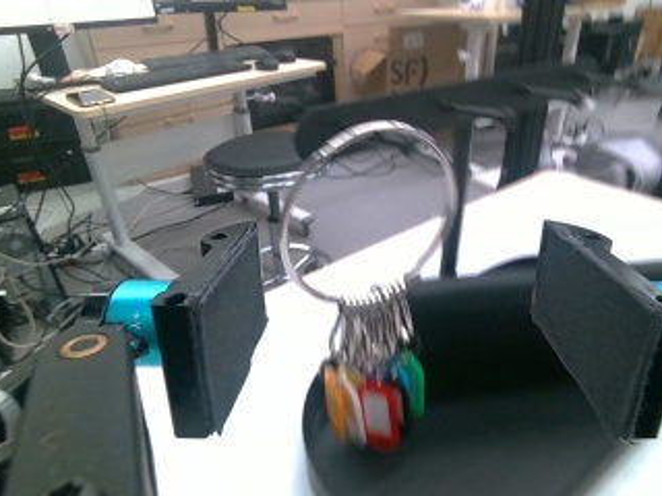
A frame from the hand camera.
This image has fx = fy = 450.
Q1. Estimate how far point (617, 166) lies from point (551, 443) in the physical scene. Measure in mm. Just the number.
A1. 1741

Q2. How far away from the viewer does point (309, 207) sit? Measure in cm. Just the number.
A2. 202.3

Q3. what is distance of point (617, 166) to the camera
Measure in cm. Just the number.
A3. 164.2

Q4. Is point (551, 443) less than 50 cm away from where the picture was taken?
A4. Yes

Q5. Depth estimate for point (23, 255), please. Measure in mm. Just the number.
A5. 1371

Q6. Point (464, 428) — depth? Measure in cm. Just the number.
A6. 27.2

